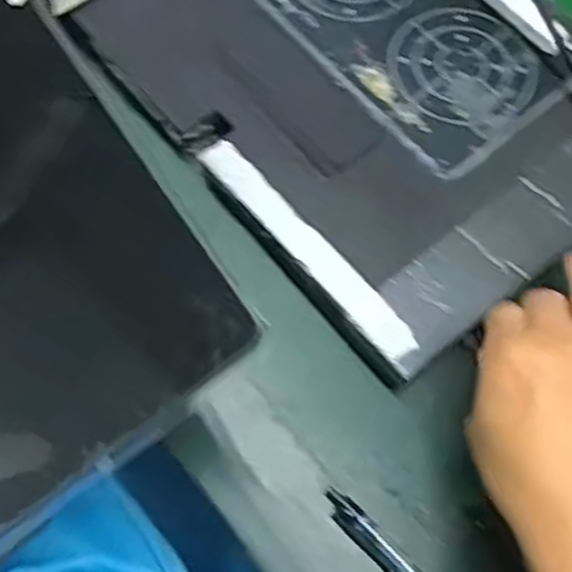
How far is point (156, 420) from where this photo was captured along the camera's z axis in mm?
284

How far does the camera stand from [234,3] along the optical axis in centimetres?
48.7

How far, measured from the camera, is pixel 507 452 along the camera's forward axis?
0.344 m

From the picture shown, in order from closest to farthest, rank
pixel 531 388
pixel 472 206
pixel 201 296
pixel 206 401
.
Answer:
pixel 201 296 → pixel 531 388 → pixel 206 401 → pixel 472 206

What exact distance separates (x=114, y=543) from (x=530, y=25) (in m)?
0.472

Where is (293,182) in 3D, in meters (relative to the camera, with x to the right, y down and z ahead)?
(0.004, -0.064, 0.449)

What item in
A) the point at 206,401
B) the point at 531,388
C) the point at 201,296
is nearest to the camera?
the point at 201,296

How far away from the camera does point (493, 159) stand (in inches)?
18.09

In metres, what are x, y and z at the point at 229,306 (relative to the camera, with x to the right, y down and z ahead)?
(-0.022, 0.008, 0.276)

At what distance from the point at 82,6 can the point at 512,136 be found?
0.957ft

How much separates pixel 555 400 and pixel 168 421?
0.179 metres

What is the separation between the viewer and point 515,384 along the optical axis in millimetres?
353

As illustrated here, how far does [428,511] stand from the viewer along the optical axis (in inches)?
16.34

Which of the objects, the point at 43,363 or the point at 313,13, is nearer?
the point at 43,363

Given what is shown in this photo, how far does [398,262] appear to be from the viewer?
1.428 ft

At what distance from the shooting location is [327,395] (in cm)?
43.0

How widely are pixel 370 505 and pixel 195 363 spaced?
0.182m

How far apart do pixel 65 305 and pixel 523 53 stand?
346 mm

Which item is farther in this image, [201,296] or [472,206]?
[472,206]

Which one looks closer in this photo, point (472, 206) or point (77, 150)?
point (77, 150)

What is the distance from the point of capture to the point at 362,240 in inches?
17.33

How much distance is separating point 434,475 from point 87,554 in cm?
28.2

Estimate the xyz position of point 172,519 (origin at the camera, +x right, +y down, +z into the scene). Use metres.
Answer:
(-0.092, 0.188, 0.580)
